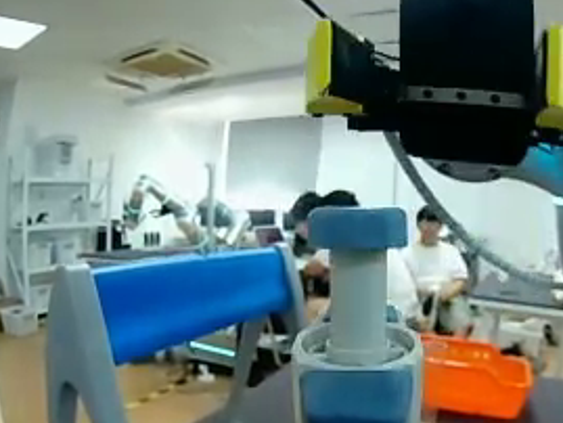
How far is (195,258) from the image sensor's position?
38.1 centimetres

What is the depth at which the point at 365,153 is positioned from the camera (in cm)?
573.1

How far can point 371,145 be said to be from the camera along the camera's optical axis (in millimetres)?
5697

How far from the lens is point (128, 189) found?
539.7cm

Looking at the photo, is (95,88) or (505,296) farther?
(95,88)

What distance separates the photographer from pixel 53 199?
441.1 centimetres

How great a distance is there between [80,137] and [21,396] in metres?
3.298

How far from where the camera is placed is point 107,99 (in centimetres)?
513.4

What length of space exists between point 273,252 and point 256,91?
4.763m

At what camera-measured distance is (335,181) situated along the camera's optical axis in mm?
5881

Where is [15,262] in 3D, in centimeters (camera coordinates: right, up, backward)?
(-279.1, -36.2, -403.9)

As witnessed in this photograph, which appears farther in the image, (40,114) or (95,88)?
(95,88)

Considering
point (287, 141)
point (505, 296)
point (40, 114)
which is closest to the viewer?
point (505, 296)

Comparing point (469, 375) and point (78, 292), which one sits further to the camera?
point (469, 375)

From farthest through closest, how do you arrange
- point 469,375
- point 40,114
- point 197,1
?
1. point 40,114
2. point 197,1
3. point 469,375

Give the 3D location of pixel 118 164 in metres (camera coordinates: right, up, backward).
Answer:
(-2.022, 0.652, -5.270)

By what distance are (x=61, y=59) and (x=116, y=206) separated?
1.980 metres

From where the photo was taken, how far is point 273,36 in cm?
368.5

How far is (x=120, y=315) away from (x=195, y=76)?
4.741 meters

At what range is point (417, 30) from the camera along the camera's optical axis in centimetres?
19.6

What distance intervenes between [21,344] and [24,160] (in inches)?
76.58

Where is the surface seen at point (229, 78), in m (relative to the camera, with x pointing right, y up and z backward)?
(-0.604, 1.482, -4.767)

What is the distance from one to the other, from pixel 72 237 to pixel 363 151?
369.5 cm
